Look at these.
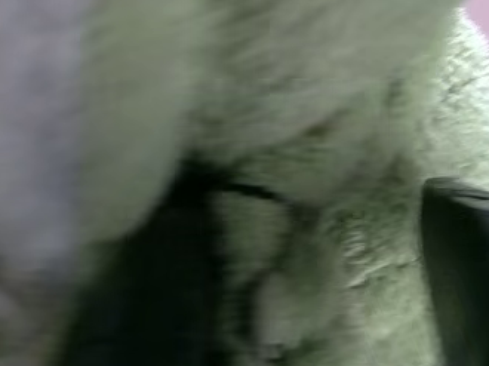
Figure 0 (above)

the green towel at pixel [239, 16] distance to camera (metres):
0.060
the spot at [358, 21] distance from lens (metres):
0.066
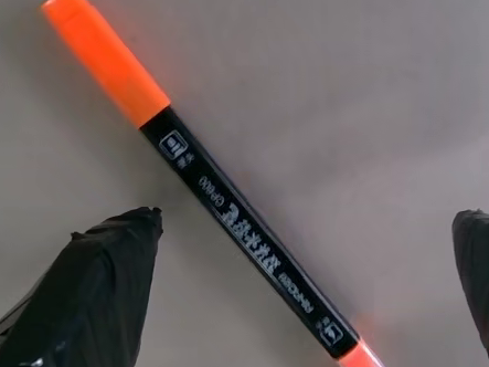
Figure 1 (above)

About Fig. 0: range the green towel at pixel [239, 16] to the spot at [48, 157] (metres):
0.026
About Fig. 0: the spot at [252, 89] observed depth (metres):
0.068
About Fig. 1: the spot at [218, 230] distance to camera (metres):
0.117
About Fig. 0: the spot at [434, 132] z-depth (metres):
0.104
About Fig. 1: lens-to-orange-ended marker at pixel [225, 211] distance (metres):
0.110
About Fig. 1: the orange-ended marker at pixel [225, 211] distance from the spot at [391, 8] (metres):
0.066
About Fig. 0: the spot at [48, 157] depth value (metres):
0.064
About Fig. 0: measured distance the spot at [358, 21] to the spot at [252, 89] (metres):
0.015
